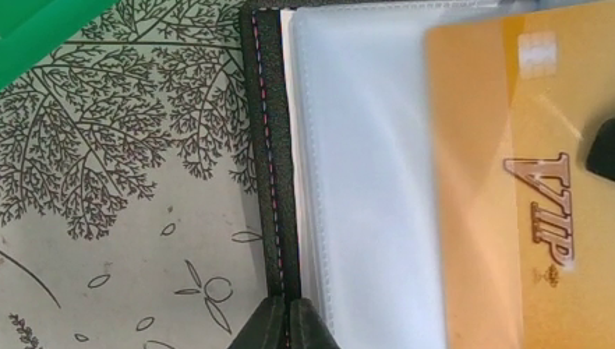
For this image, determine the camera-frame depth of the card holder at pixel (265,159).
0.147 m

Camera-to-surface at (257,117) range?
0.148 m

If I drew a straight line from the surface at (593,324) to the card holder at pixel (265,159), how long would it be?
0.091 m

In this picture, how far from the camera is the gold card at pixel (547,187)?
0.148 m

